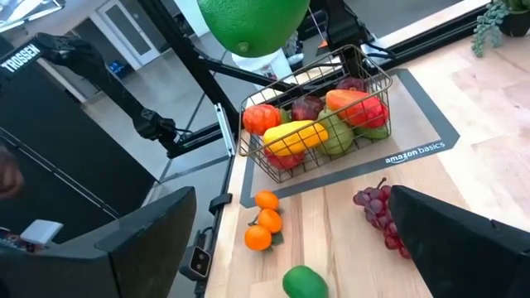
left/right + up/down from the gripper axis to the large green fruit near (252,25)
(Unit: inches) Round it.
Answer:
left 1 in, up 3 in
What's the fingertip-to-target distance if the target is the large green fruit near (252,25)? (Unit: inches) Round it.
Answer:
4 in
